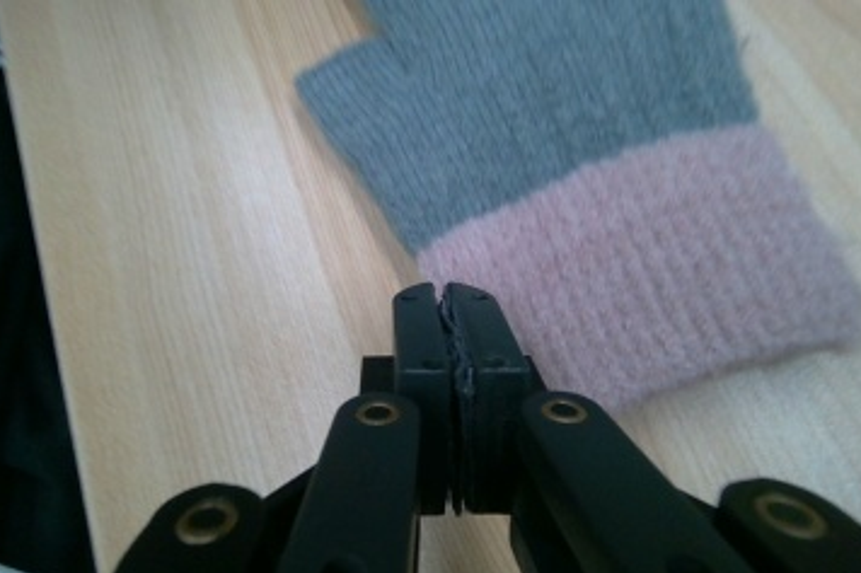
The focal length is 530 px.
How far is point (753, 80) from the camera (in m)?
0.13
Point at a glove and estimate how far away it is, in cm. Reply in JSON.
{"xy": [545, 129], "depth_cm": 12.9}
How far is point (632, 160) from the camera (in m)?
0.12
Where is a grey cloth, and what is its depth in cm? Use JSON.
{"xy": [497, 90], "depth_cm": 13.5}
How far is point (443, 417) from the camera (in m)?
0.08
